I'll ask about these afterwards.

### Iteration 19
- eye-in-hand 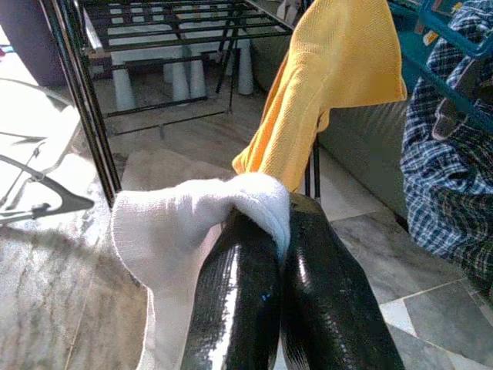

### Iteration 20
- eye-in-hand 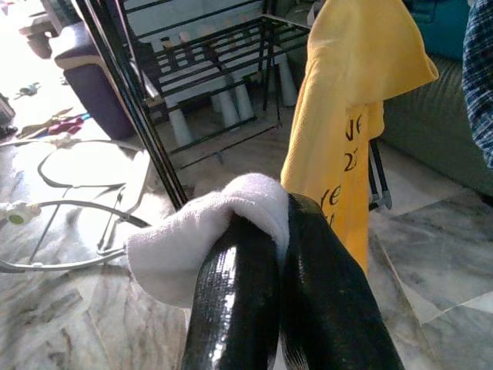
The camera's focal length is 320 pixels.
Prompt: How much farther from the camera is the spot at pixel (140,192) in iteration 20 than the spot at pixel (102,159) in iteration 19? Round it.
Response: 11 in

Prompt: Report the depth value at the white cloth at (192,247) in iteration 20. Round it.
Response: 3 in

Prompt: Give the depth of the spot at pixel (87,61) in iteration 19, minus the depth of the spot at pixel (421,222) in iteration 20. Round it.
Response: -13 in

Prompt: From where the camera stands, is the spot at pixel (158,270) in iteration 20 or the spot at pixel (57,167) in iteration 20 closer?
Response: the spot at pixel (158,270) in iteration 20

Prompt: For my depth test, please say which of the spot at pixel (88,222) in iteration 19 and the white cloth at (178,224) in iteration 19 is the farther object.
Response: the spot at pixel (88,222) in iteration 19

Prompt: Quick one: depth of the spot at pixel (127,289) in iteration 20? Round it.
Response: 37 in

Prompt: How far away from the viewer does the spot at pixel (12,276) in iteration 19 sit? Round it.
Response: 31 in

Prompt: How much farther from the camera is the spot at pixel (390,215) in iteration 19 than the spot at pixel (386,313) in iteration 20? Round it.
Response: 12 in

